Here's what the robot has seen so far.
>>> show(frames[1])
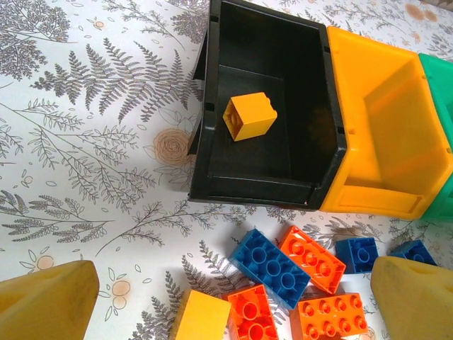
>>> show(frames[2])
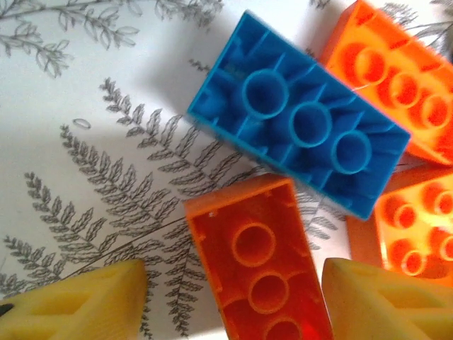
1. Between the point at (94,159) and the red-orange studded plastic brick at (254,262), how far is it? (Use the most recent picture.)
about 60 mm
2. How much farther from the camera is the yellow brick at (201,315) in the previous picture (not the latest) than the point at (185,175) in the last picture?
96 mm
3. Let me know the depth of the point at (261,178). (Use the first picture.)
about 229 mm
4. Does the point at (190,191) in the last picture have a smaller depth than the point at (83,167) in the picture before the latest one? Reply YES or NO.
YES
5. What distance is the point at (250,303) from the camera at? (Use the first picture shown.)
about 215 mm
